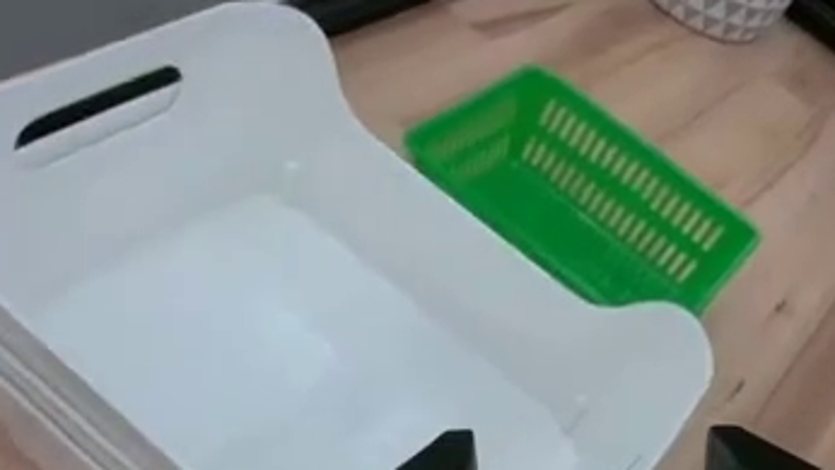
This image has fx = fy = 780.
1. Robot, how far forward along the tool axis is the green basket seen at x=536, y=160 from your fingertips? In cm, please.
32.8 cm more.
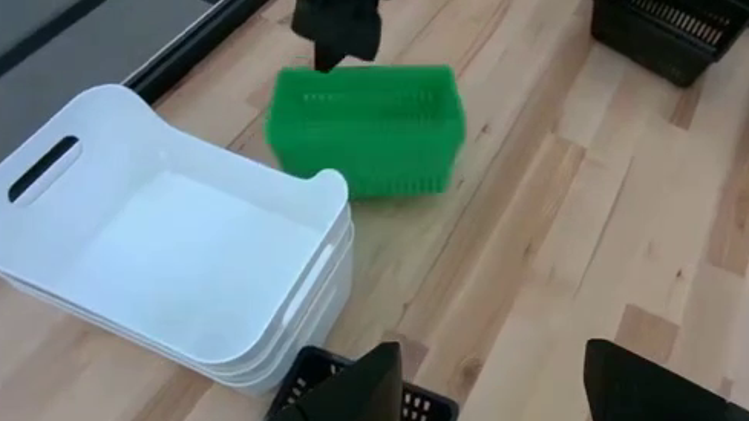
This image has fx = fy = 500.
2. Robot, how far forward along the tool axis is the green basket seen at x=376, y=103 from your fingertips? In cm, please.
38.6 cm more.
